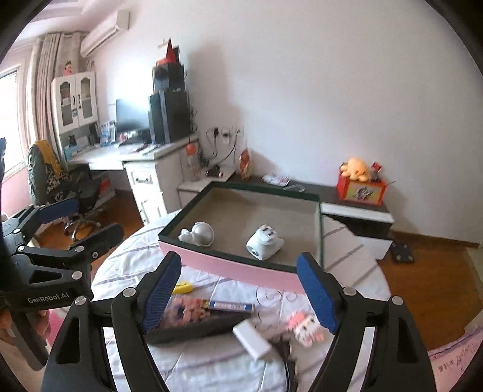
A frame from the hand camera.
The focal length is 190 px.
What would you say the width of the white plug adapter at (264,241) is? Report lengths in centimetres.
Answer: 5.7 centimeters
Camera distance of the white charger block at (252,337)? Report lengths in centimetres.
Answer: 17.6 centimeters
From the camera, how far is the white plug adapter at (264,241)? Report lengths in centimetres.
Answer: 30.2 centimeters
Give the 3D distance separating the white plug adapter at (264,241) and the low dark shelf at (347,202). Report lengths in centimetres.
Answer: 100.3 centimeters
